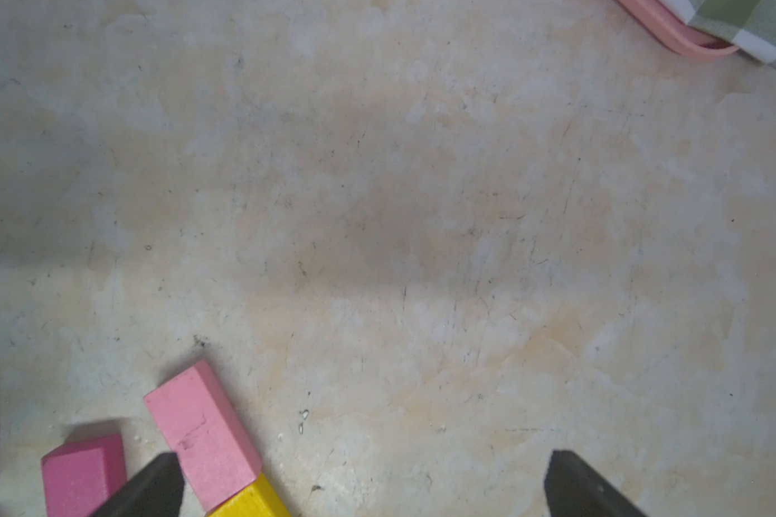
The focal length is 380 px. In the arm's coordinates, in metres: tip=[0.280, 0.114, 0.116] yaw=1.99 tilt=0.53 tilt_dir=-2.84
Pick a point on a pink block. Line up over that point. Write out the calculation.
Pink block: pixel (202, 435)
Going straight down, the gripper lands at: (357, 356)
Error right in the picture ≈ -0.073 m
Error up in the picture ≈ -0.031 m
Picture right, in the arm's axes = (cos(yaw), sin(yaw)) = (cos(1.99), sin(1.99)) = (-0.407, 0.913)
Picture up, in the arm's axes = (-sin(yaw), cos(yaw)) = (-0.913, -0.407)
Move = error right × picture right + error up × picture up = -0.073 × (-0.407, 0.913) + (-0.031) × (-0.913, -0.407) = (0.058, -0.054) m
New position = tip + move = (0.280, 0.114) + (0.058, -0.054) = (0.338, 0.060) m
Length of the move = √(0.058² + (-0.054)²) = 0.079 m
Lined up before moving (within 0.02 m)? 0.079 ≥ 0.02, so no
